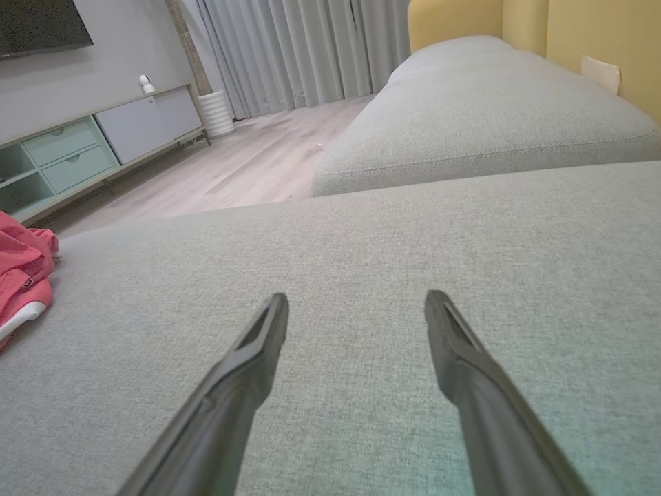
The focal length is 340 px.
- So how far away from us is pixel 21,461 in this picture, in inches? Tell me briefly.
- The distance between the lens and pixel 21,461 is 6.4 in.
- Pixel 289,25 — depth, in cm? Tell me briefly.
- In this image, the depth of pixel 289,25 is roughly 344.7 cm.
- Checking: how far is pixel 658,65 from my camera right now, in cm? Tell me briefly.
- From the lens, pixel 658,65 is about 50.6 cm away.
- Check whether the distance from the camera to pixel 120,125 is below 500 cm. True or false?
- True.
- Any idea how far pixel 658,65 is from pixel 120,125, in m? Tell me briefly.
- From pixel 658,65 to pixel 120,125 it is 2.603 m.
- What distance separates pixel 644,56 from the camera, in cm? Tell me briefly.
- The estimated depth of pixel 644,56 from the camera is 54.8 cm.
